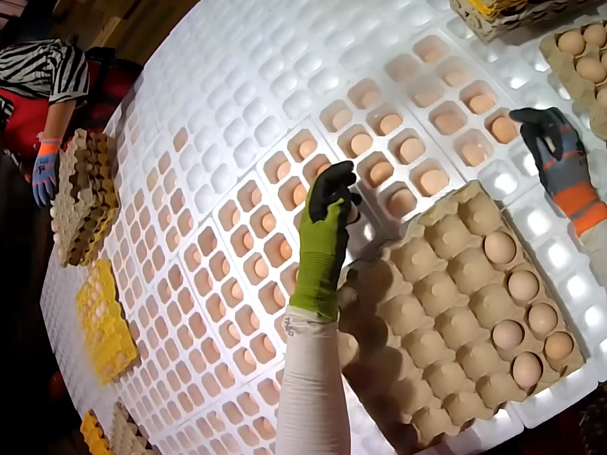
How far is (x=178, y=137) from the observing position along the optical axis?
69.7 cm

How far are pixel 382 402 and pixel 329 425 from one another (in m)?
0.123

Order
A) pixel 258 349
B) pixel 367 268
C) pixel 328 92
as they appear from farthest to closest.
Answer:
pixel 258 349, pixel 328 92, pixel 367 268

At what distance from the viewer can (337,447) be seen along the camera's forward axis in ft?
0.966

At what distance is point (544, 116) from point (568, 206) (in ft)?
0.357

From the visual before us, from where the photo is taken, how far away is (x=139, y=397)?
77.5 cm

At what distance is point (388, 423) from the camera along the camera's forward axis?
383 millimetres

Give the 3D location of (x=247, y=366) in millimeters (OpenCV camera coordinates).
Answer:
(-114, 253, 571)

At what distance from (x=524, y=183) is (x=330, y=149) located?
28.5cm

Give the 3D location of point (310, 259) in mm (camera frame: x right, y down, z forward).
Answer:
(8, 34, 353)

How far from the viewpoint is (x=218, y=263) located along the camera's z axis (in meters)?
0.605

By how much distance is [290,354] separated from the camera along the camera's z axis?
1.086 feet

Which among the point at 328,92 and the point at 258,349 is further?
the point at 258,349

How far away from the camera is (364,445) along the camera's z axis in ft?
1.480

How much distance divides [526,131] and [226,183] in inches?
19.46

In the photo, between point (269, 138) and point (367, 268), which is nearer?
point (367, 268)

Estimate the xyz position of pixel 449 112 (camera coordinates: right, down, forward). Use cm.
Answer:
(21.5, -18.3, 44.8)

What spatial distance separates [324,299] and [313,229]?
75 mm

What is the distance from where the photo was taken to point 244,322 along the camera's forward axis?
0.594 meters

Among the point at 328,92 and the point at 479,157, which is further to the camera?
the point at 328,92

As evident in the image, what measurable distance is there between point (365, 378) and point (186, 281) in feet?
1.365

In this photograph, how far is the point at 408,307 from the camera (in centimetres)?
40.5

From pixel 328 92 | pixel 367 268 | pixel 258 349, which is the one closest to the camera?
pixel 367 268
